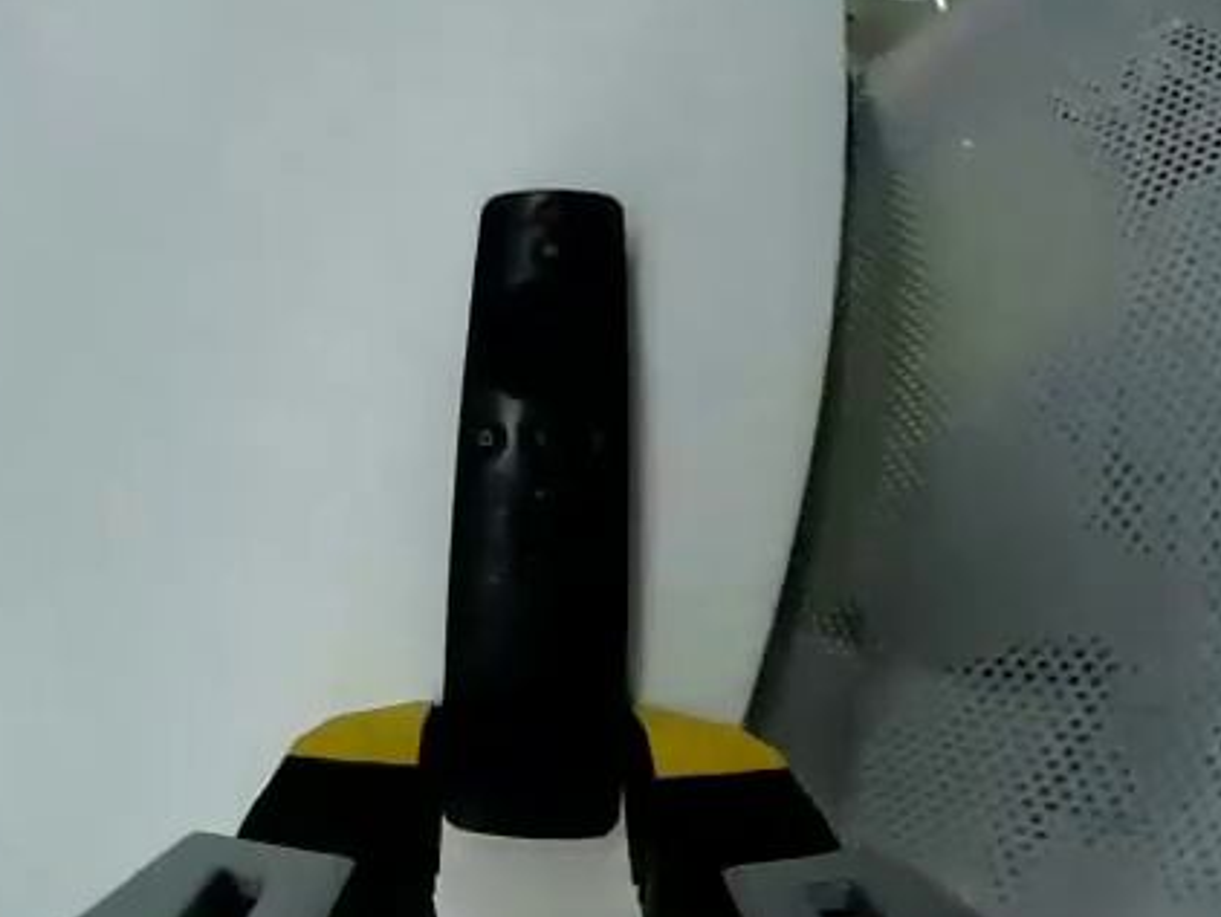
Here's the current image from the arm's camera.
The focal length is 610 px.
What does the black remote control measure across? Roughly is fine.
The black remote control: about 3 centimetres.
Depth estimate for the black remote control, please. Roughly is fine.
It's roughly 10 centimetres from the lens.
